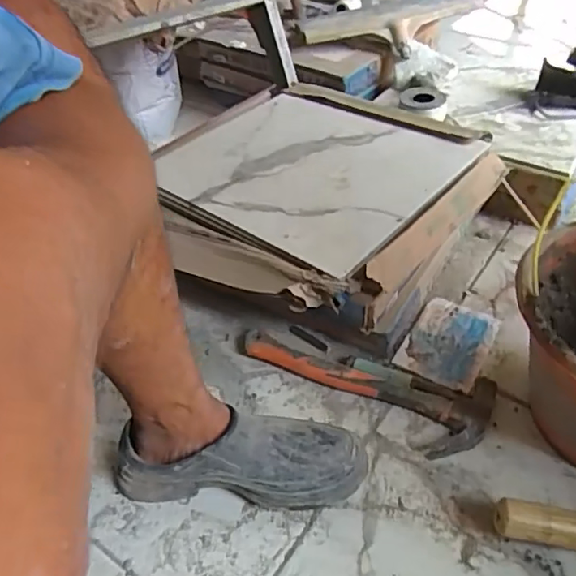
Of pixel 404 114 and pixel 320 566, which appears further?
pixel 404 114

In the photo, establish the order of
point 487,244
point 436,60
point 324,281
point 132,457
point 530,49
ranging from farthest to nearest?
point 530,49 → point 436,60 → point 487,244 → point 324,281 → point 132,457

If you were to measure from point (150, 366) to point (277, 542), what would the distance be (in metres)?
0.236

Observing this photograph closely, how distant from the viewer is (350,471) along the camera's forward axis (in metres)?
0.573

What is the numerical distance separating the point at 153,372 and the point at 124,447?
11.7 centimetres

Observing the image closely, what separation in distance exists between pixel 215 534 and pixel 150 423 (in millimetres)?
138

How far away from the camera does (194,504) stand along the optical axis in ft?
2.044

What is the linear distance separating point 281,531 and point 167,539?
4.70 inches

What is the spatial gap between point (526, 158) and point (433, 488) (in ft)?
1.887

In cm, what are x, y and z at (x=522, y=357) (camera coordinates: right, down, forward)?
(32.3, 9.4, 73.8)

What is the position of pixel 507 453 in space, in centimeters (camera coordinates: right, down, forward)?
(25.7, 19.2, 63.3)

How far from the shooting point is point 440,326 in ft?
2.570

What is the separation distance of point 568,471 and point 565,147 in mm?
562

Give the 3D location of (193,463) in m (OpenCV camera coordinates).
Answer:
(-0.094, 0.177, 0.576)

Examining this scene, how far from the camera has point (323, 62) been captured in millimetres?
1134

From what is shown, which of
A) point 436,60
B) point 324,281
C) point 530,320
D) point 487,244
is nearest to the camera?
point 530,320

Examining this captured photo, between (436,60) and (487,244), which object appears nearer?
(487,244)

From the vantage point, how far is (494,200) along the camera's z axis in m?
0.953

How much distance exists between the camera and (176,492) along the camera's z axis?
24.19 inches

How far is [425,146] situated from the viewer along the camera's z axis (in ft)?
2.851

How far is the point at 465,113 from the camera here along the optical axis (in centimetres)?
101.9

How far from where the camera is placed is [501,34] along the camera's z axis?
1.711 meters
